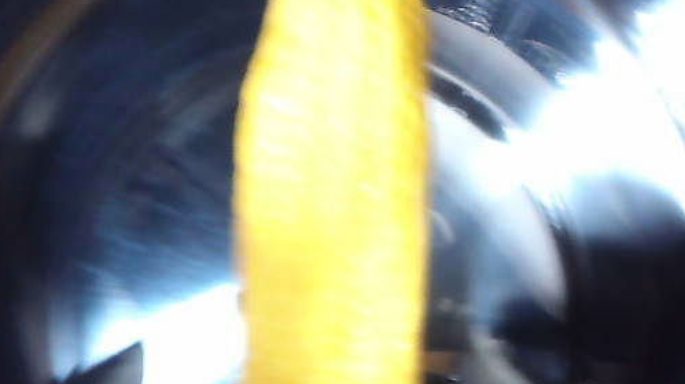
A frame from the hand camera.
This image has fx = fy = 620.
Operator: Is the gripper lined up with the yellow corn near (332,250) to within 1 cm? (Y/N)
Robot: N
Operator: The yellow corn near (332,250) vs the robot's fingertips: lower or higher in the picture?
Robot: higher
